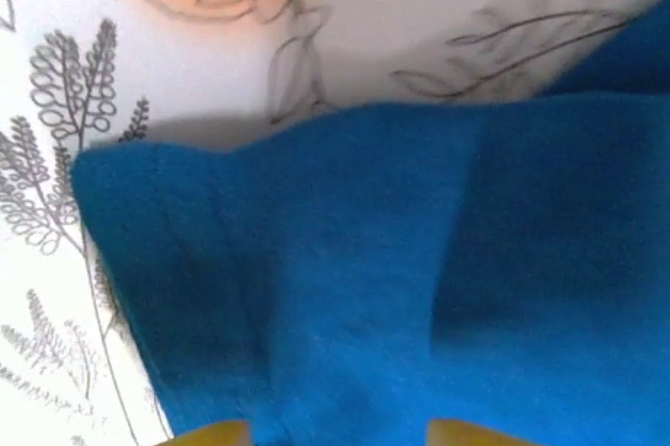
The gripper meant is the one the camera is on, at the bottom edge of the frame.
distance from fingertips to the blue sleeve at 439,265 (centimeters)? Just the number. 3.4
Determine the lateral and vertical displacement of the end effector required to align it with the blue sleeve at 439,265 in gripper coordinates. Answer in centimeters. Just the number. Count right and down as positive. [1.7, -2.6]
